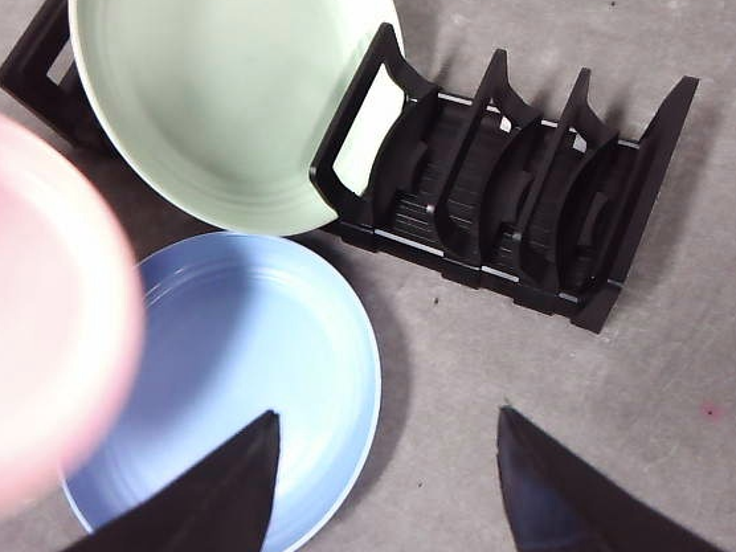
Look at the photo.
Question: Looking at this photo, what's the depth of the point at [618, 188]? I need it in centimetres. Leave out the unit.
Answer: 34.1

Question: How far into the scene is the point at [24, 542], counting from the camera? I need it in centimetres. Leave out the unit.
Answer: 36.7

Question: How far does the camera sit from the point at [46, 510]? I need it in centimetres. Leave out the unit.
Answer: 37.1

